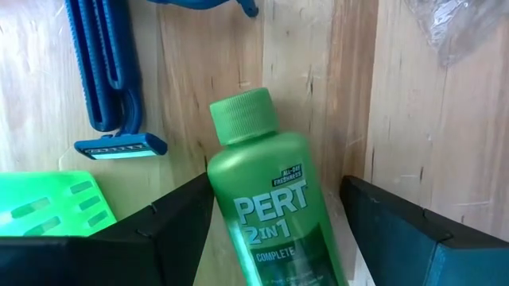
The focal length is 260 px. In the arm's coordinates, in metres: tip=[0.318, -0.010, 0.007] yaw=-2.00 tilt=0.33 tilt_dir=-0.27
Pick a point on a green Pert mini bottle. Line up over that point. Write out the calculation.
Green Pert mini bottle: pixel (274, 222)
Going straight down, the gripper lands at: (280, 190)
Error right in the picture ≈ -0.003 m
Error up in the picture ≈ -0.006 m
Picture right, in the arm's axes = (cos(yaw), sin(yaw)) = (cos(-2.00), sin(-2.00)) = (-0.416, -0.909)
Picture up, in the arm's axes = (-sin(yaw), cos(yaw)) = (0.909, -0.416)
Move = error right × picture right + error up × picture up = -0.003 × (-0.416, -0.909) + (-0.006) × (0.909, -0.416) = (-0.004, 0.005) m
Goal = tip + move = (0.318, -0.010) + (-0.004, 0.005) = (0.314, -0.005) m
Length of the move = √((-0.004)² + 0.005²) = 0.006 m
Lined up already (within 0.02 m)? 0.006 < 0.02, so yes
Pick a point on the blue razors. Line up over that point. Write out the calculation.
Blue razors: pixel (103, 71)
Going straight down, the gripper lands at: (280, 190)
Error right in the picture ≈ -0.071 m
Error up in the picture ≈ 0.049 m
Picture right, in the arm's axes = (cos(yaw), sin(yaw)) = (cos(-2.00), sin(-2.00)) = (-0.416, -0.909)
Picture up, in the arm's axes = (-sin(yaw), cos(yaw)) = (0.909, -0.416)
Move = error right × picture right + error up × picture up = -0.071 × (-0.416, -0.909) + 0.049 × (0.909, -0.416) = (0.074, 0.044) m
Goal = tip + move = (0.318, -0.010) + (0.074, 0.044) = (0.392, 0.034) m
Length of the move = √(0.074² + 0.044²) = 0.086 m
Lined up already (within 0.02 m)? 0.086 ≥ 0.02, so no
